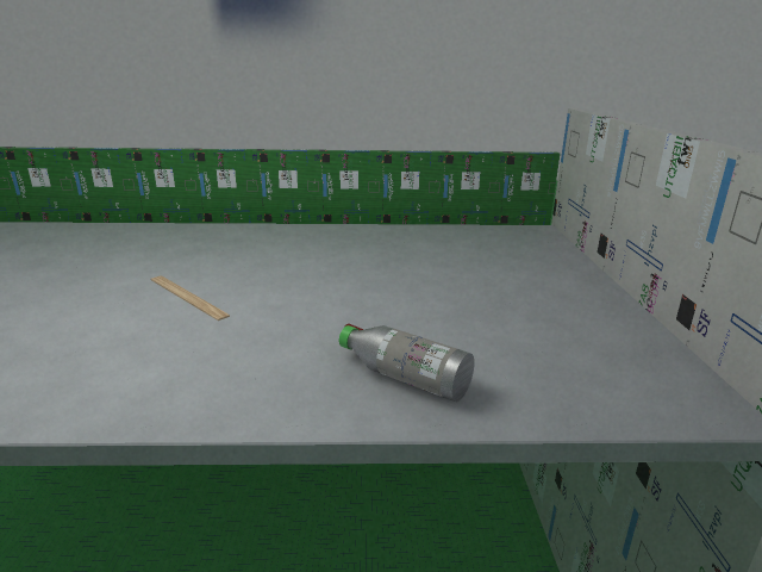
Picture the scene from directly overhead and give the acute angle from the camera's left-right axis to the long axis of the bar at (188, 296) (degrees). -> About 43 deg.
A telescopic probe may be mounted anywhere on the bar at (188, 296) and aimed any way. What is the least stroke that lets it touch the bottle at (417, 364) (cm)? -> About 22.1 centimeters.
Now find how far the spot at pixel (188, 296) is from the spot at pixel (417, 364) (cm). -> About 46.1 centimeters.
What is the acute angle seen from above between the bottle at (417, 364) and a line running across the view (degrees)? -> About 34 deg.
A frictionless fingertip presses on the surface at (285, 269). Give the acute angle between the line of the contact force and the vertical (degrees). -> About 0 deg.
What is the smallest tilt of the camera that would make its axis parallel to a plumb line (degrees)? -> About 67 deg.
